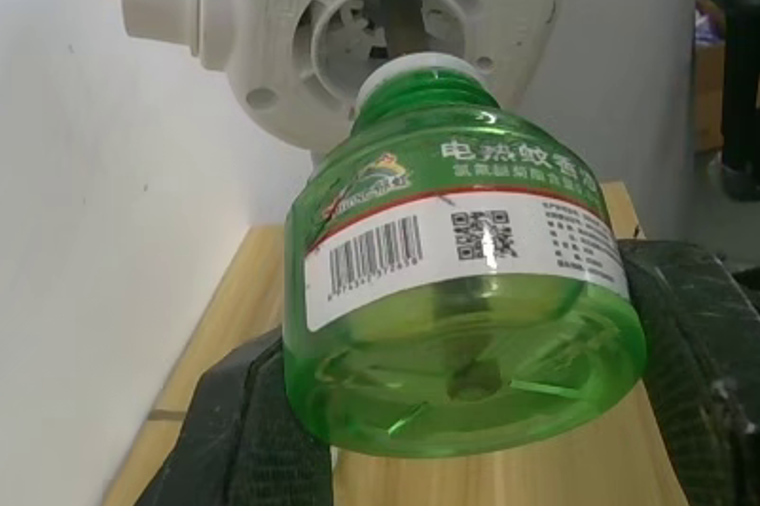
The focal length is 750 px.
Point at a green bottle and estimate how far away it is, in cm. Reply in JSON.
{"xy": [463, 319], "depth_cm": 7.2}
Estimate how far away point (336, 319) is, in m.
0.075
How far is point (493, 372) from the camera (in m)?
0.081
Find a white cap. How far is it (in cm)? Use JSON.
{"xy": [419, 59], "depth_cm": 10.3}
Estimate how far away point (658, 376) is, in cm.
7.8
